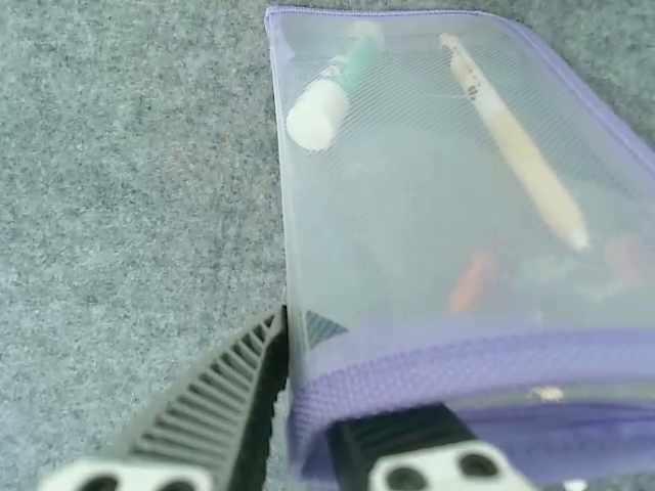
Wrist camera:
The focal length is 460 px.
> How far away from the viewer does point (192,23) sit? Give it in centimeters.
23.6 cm
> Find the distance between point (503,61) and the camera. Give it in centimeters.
22.0 cm
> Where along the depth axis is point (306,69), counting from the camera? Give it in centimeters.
21.8 cm
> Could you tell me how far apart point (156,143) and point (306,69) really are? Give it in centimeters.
8.8 cm
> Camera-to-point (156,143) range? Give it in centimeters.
24.1 cm
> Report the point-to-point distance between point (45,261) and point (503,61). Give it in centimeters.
25.2 cm
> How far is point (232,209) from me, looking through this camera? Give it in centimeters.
24.5 cm
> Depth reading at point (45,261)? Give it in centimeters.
24.5 cm
